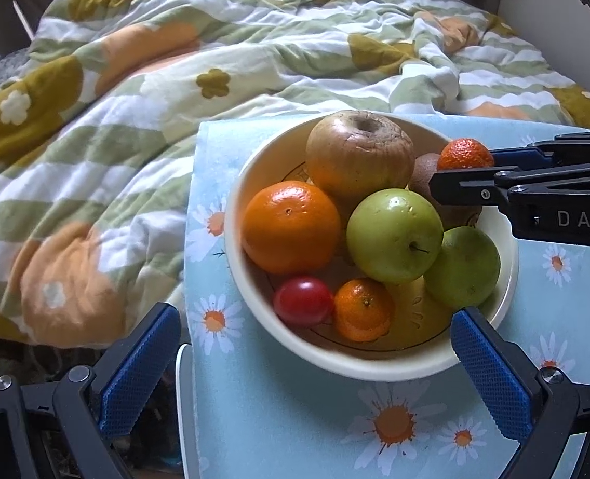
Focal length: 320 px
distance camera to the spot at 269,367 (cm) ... 19
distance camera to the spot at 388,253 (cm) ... 16
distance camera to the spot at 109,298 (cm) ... 40
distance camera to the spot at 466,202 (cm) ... 14
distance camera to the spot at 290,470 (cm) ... 15
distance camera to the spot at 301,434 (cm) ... 17
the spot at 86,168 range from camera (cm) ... 45
